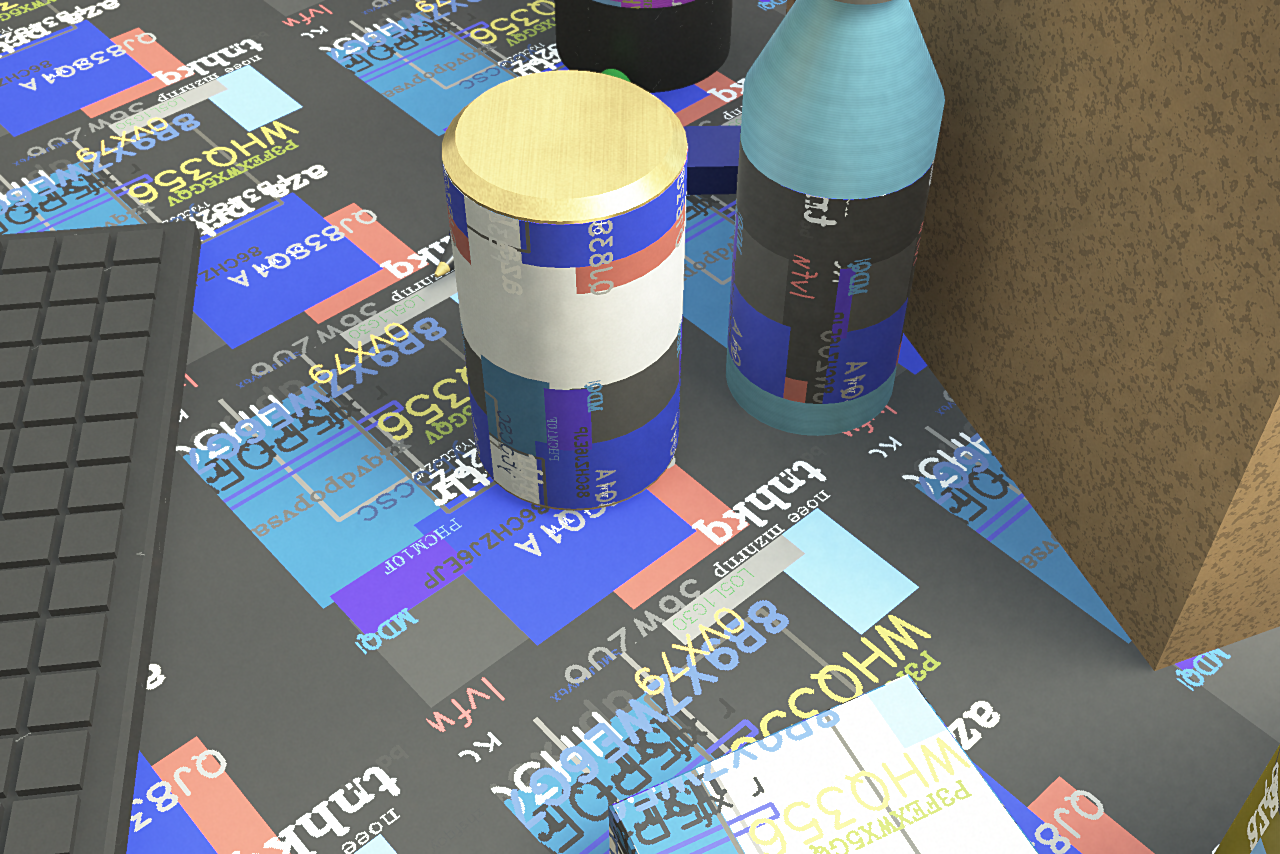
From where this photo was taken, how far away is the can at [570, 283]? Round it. It's 39 cm away.
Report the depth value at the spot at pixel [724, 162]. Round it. I'd estimate 56 cm.
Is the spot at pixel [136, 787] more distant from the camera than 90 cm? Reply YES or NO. NO
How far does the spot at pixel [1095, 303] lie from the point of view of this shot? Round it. About 40 cm.
